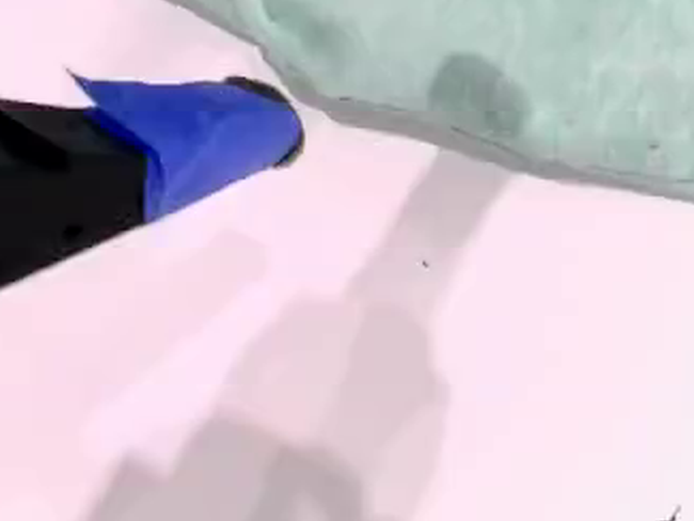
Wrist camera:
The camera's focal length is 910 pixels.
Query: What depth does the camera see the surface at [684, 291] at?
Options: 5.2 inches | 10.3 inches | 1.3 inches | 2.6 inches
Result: 5.2 inches
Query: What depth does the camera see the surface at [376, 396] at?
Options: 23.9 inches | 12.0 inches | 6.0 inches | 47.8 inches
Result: 6.0 inches
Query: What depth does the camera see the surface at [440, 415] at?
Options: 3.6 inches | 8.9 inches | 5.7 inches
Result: 5.7 inches
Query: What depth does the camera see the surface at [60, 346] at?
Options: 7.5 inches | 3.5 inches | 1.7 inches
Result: 7.5 inches
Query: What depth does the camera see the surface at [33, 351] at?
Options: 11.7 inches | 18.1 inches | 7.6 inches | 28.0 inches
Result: 7.6 inches
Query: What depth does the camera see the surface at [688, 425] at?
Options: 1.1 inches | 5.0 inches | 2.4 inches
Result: 5.0 inches
